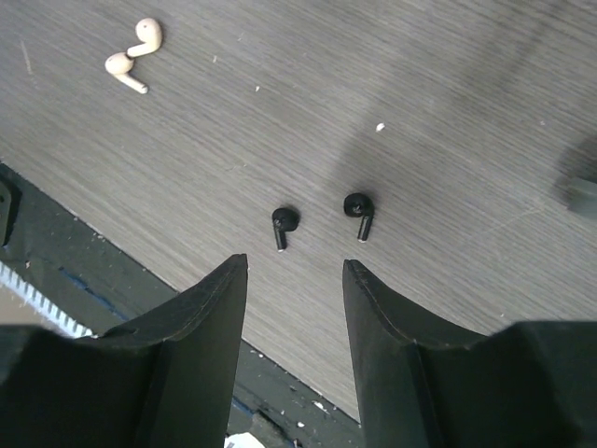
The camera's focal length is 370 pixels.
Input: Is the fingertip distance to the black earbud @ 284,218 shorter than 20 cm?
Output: yes
